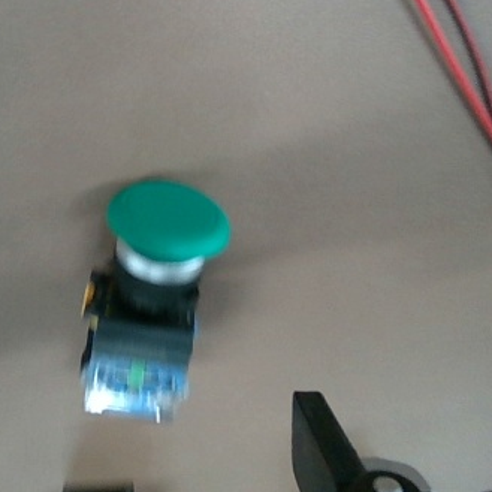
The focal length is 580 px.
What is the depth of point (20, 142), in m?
0.19
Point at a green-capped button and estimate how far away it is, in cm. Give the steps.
Location: (165, 219)
Endpoints: (108, 212), (229, 232)
Size in the image = √((229 − 108)² + (232 − 212)²) = 123 px
True size ≈ 3.8 cm
Depth = focal length × true size / size in the image = 580 × 3.8 / 123 = 17.9 cm
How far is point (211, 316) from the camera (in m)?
0.22
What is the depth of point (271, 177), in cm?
19.6
